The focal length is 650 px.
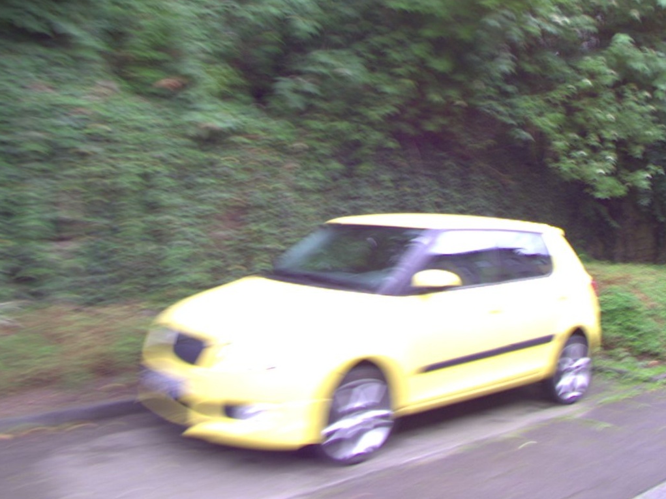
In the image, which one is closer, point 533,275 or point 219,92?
point 533,275

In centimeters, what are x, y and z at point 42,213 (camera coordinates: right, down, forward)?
(-252, -30, 555)

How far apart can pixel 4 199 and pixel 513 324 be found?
4.23 m

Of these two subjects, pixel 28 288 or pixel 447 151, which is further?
pixel 447 151

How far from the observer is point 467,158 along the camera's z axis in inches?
365

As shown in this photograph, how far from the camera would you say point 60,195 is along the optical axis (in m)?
5.77

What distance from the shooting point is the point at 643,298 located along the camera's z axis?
7488 millimetres

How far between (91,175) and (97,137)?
0.34m

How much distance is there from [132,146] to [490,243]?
134 inches

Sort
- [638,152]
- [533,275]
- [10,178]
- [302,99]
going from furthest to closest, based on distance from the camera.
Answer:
[638,152] > [302,99] > [10,178] > [533,275]

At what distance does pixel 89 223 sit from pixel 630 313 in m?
5.89

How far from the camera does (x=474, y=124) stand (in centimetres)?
949

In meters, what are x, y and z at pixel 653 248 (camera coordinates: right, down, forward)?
(6.51, -0.03, 13.32)

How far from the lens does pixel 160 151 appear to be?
6.23 meters

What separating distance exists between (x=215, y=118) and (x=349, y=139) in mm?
1873

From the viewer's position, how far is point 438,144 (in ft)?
30.1

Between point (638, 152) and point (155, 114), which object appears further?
point (638, 152)

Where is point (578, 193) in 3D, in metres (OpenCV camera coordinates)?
(4.19, -0.93, 11.16)

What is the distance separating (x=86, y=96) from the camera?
19.6ft

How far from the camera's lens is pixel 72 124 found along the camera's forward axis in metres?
5.68

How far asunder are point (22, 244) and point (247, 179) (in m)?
2.41

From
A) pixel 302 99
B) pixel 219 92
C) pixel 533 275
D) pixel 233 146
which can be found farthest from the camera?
pixel 302 99

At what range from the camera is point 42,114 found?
5536 mm
